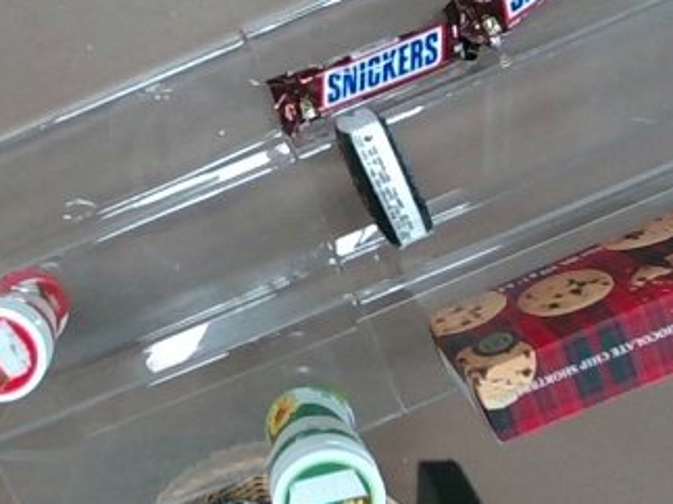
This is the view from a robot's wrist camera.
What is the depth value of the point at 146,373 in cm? 55.8 centimeters
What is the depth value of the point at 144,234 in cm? 57.0 centimeters
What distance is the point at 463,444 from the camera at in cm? 64.7 centimeters
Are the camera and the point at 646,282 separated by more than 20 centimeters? Yes
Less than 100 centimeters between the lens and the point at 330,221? Yes
